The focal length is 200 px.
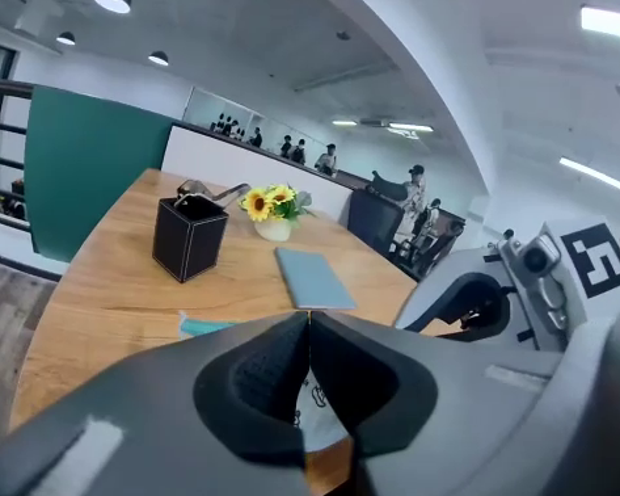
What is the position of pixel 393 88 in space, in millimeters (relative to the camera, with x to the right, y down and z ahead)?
(1619, -2962, 2813)

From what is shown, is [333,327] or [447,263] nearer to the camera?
[333,327]

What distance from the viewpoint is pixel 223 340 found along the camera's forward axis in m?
0.078

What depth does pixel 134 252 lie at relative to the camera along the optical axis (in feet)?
0.988

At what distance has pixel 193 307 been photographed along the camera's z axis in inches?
11.07

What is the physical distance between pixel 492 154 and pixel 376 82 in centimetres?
255.4

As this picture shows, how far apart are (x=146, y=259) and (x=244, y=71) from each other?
567.8 cm

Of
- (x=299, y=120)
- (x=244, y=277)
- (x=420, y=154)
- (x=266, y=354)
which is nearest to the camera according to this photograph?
(x=266, y=354)

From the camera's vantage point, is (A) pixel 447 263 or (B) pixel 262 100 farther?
(B) pixel 262 100

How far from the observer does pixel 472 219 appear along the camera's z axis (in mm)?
3355

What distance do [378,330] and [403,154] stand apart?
5.408m

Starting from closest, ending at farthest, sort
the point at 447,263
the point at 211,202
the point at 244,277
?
the point at 447,263, the point at 211,202, the point at 244,277

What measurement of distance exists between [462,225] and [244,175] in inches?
77.61

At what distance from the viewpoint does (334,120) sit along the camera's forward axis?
4742 mm

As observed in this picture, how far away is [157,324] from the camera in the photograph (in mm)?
228

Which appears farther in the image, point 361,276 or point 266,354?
point 361,276

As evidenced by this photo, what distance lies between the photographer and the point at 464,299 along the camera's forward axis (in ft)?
0.433

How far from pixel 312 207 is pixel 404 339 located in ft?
3.809

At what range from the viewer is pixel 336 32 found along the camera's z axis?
1849 mm

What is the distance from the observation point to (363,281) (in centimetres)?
59.6

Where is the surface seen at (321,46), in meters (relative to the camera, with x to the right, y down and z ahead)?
(0.200, -3.421, 2.329)

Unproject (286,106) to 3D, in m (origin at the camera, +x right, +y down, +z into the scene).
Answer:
(-0.676, -3.880, 4.585)

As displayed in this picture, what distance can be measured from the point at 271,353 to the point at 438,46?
237.3cm
